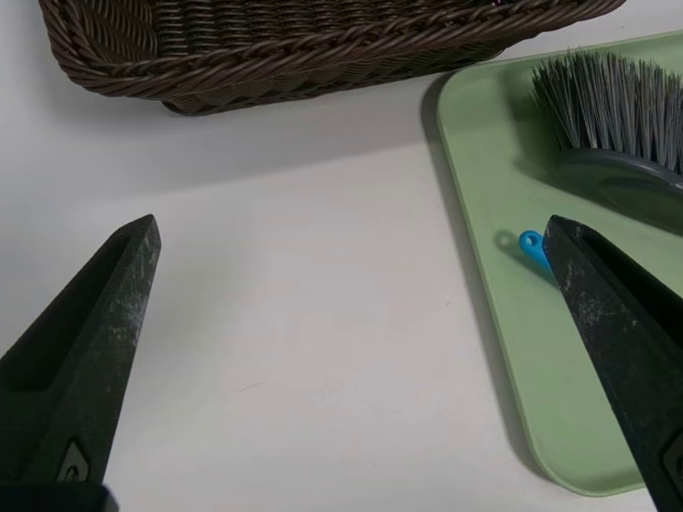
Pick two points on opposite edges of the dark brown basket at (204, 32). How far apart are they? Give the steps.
True size ≈ 25.8 cm
Opposite edges: (49, 34), (537, 34)
Size in the image = 537 - 49 = 488 px
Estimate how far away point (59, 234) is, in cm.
32.6
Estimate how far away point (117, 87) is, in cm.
24.0
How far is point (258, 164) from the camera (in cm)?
33.9
